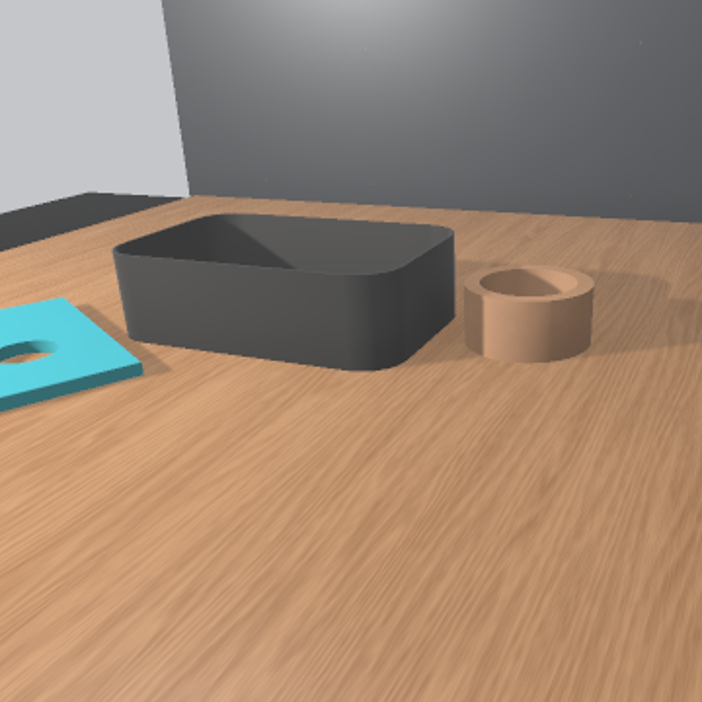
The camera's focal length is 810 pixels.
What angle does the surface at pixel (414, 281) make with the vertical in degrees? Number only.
0
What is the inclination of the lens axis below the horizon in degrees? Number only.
21
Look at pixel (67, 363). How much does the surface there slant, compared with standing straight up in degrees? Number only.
90
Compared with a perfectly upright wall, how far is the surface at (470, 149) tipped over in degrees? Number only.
0
